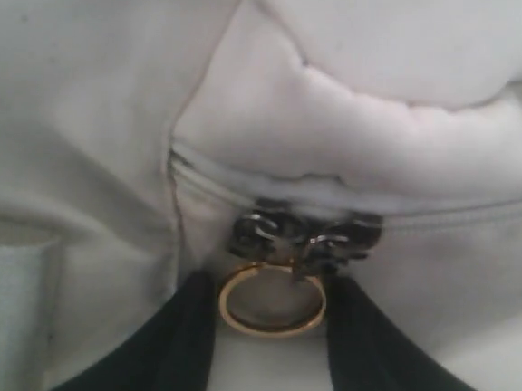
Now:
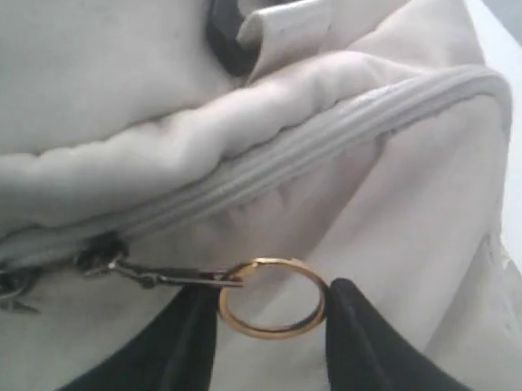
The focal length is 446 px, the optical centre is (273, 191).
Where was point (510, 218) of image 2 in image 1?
out of view
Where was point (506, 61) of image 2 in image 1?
out of view
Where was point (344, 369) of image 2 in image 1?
on the gripper
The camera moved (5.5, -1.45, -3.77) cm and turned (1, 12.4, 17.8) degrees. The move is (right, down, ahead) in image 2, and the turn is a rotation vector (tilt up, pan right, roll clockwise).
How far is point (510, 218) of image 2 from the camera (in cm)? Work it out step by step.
Same point in image 1: out of view, so can't triangulate
Depth by eye: about 33.4 cm
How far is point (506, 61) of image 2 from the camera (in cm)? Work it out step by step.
Same point in image 1: out of view, so can't triangulate
Depth by eye: about 40.8 cm
